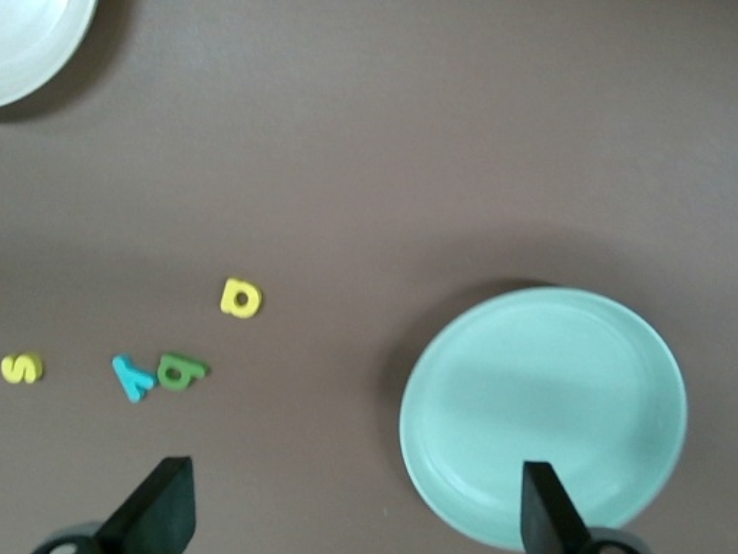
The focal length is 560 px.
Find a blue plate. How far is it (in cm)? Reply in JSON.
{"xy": [555, 375], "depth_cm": 39.8}
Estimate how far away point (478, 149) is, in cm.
37.0
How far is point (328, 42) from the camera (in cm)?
35.6
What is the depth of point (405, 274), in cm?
38.9
